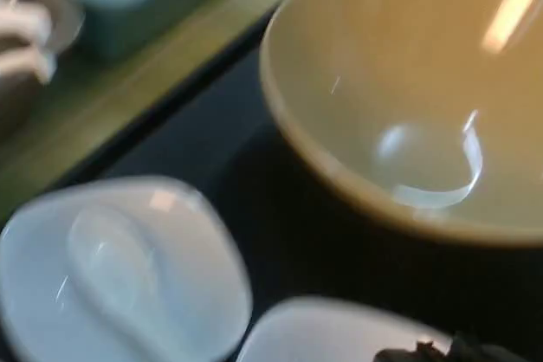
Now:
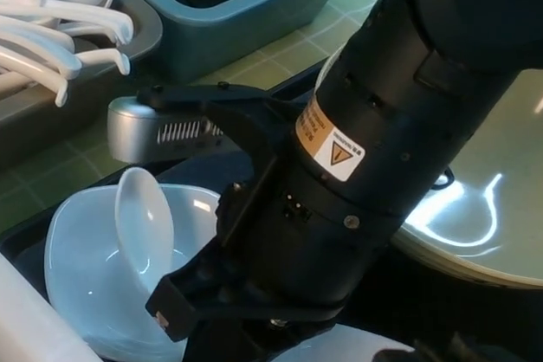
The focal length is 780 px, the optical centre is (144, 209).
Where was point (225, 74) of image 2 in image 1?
[161, 45]
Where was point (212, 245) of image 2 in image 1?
moved
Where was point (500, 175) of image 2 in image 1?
[474, 113]
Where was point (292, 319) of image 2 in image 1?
moved
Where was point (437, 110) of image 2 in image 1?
moved
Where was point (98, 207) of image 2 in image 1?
[44, 228]
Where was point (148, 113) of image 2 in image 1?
moved
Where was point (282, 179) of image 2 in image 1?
moved
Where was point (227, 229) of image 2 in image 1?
moved
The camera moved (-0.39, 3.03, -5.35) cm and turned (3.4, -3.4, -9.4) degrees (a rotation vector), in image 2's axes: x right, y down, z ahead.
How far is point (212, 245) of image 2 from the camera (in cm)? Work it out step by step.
Match in image 1: it moved, so can't triangulate
Estimated depth ≈ 32.4 cm
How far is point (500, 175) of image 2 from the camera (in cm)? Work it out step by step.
Match in image 1: (474, 113)
Lens distortion: small
Without the rotation = (474, 113) rotated by (-3.4, 3.4, 9.4) degrees = (536, 218)
Shift in y = 218 − 175 = 43 px
Pixels from centre = 218 − 209 = 9 px
Depth = (focal length × move down − pixels from centre × move ahead) ÷ shift = (780 × 3.03 − 9 × (-5.35)) ÷ 43 = (2363.4 − (-48.15)) ÷ 43 = 2411.55 ÷ 43 = 56.1 cm
